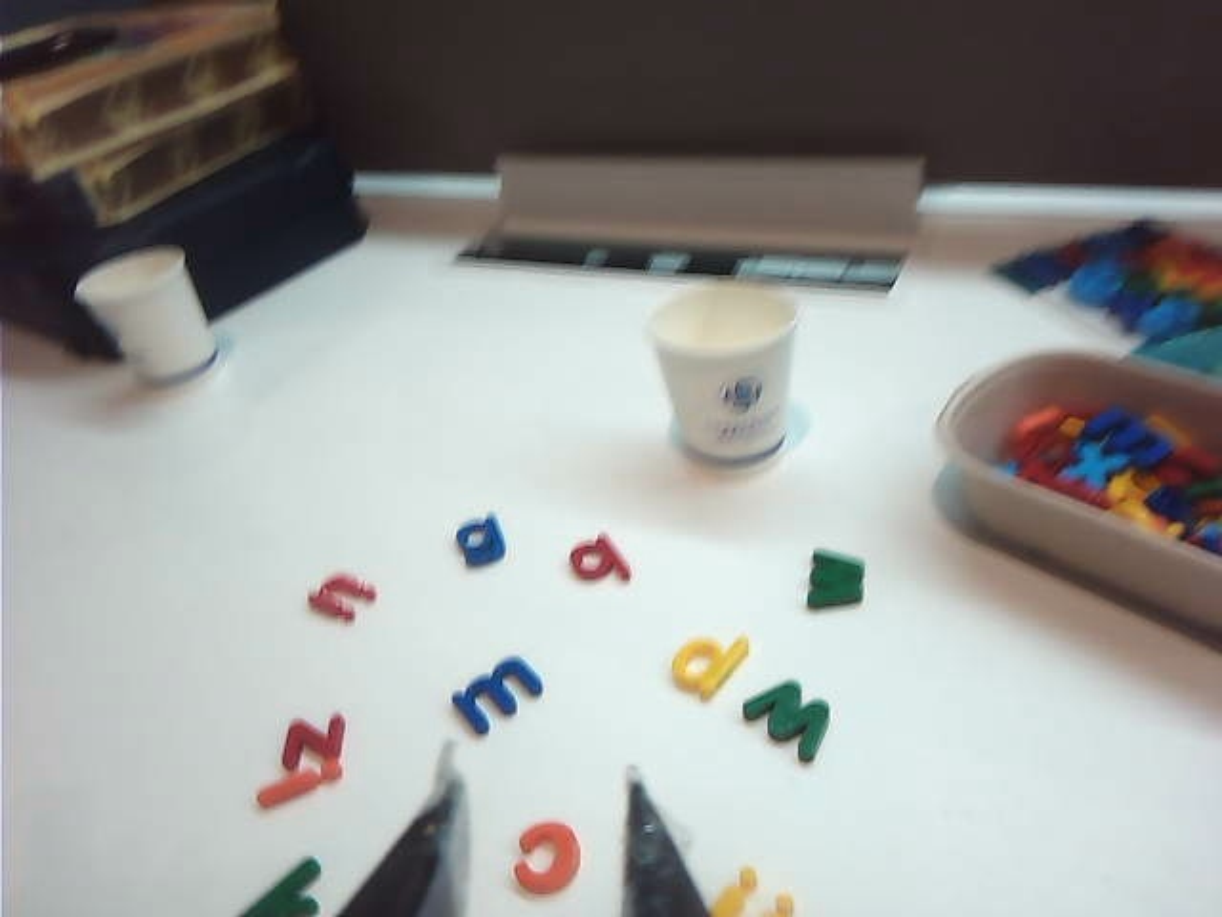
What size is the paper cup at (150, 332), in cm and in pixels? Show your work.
Real size ≈ 9.6 cm
Endpoints: (123, 257), (168, 381)
Size in pixels = √((168 − 123)² + (381 − 257)²) = 132 px
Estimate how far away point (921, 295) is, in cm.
57.2
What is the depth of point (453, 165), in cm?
84.2
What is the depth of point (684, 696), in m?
0.349
